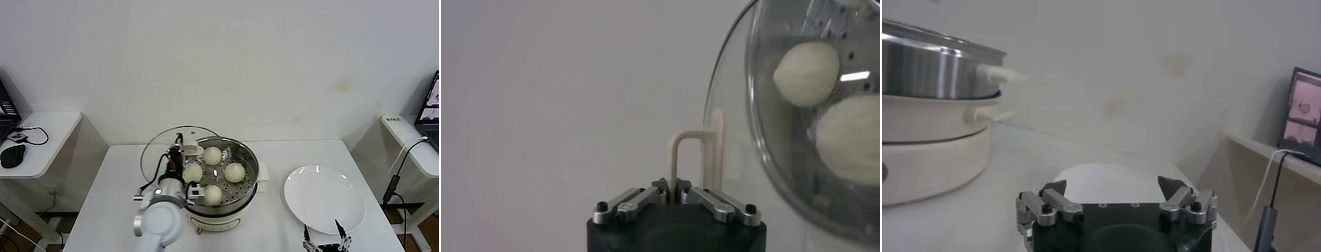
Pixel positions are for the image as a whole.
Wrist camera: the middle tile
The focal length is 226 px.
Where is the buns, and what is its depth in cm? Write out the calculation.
Position in the image: (807, 72)
Edges: (792, 103), (822, 42)
Size in the image = sqrt((822 - 792)^2 + (103 - 42)^2) = 68 px
Actual size ≈ 7.4 cm
Distance = focal length * actual size / size in the image = 226 * 7.4 / 68 = 24.6 cm
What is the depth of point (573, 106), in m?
0.490
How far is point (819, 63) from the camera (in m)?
0.242
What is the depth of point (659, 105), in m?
0.489
